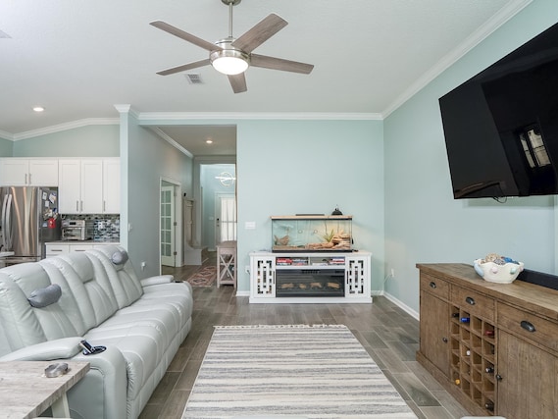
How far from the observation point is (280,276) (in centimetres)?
462

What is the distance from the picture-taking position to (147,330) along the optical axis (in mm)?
2261

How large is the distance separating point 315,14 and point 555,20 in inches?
63.1

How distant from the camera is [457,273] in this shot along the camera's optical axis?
2.44 meters

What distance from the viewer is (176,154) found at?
7.04 metres

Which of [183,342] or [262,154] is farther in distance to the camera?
[262,154]

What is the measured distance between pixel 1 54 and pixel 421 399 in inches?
184

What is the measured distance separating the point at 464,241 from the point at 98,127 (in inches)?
222

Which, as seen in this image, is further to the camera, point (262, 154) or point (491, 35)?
point (262, 154)

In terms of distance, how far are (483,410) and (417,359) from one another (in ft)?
2.79

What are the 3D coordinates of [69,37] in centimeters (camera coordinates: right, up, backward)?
(-184, 150, -266)

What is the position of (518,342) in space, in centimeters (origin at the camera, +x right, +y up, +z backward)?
(128, -72, -175)

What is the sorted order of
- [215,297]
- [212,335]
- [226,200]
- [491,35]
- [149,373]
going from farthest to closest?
[226,200] → [215,297] → [212,335] → [491,35] → [149,373]

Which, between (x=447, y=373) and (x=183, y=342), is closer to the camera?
(x=447, y=373)

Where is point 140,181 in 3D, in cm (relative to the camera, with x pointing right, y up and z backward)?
(-223, 46, -495)

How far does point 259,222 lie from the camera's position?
5.01 meters

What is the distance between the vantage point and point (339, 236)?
489 cm

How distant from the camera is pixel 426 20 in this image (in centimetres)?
261

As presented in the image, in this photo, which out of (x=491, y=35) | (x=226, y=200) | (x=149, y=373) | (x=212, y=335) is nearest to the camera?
(x=149, y=373)

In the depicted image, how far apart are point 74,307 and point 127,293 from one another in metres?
0.75

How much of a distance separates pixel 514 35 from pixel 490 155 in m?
1.00

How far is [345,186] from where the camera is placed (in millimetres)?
5094

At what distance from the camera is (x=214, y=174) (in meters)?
10.9
